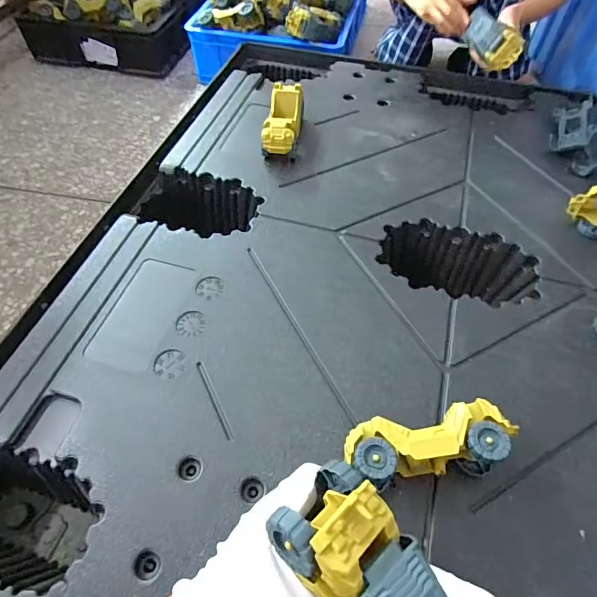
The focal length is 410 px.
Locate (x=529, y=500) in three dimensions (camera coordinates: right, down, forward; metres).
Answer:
(0.231, 0.203, 0.411)

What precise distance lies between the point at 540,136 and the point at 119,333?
78.2cm

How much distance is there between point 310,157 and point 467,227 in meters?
0.289

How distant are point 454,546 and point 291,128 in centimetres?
61.2

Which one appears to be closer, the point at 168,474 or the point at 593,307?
the point at 168,474

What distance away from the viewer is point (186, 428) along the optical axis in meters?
0.456

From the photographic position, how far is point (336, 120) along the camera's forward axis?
783 millimetres

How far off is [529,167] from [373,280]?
0.388 meters

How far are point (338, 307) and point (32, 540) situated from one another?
477 millimetres

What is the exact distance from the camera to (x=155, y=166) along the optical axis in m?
0.722

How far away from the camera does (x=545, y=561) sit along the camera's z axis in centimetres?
38.5

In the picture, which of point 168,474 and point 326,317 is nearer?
point 168,474

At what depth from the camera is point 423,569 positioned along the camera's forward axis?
0.229 metres

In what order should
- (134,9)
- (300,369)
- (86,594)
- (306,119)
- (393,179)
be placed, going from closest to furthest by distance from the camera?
(86,594), (300,369), (393,179), (306,119), (134,9)

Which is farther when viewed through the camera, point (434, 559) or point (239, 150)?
point (239, 150)

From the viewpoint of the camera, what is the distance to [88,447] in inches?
17.67

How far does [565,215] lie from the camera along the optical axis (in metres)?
0.644

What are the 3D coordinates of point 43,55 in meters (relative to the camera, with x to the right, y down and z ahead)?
(-0.719, -0.685, 1.159)

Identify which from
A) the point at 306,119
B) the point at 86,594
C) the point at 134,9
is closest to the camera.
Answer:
the point at 86,594

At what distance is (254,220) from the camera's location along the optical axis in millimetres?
634

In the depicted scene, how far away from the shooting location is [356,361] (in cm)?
50.1

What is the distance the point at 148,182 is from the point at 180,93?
50.4cm

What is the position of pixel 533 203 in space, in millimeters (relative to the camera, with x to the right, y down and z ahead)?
(382, -155, 668)
